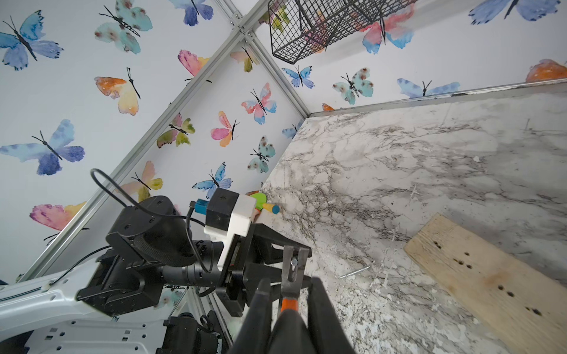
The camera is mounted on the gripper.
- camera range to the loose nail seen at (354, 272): 0.383 m.
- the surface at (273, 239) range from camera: 0.248 m.
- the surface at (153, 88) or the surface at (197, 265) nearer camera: The surface at (197, 265).
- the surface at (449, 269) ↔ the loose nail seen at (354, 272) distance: 0.154 m.
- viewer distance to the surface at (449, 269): 0.271 m.
